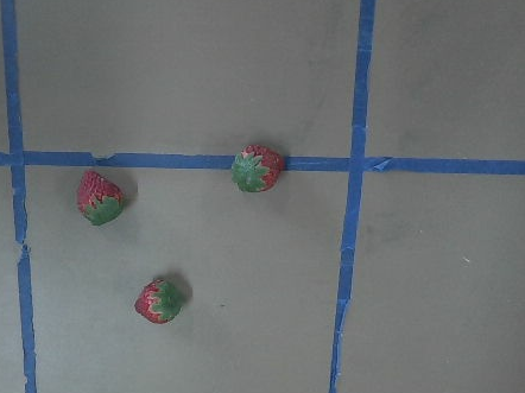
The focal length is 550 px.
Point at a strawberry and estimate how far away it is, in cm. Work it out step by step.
Position in the image: (100, 197)
Edges: (79, 187), (119, 214)
Size in the image = √((119 - 79)² + (214 - 187)²) = 48 px
Real size ≈ 3.3 cm
Depth = focal length · real size / size in the image = 550 · 3.3 / 48 = 37.8 cm
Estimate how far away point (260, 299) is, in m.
0.418
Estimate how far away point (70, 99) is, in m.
0.384
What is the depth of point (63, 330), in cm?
42.8
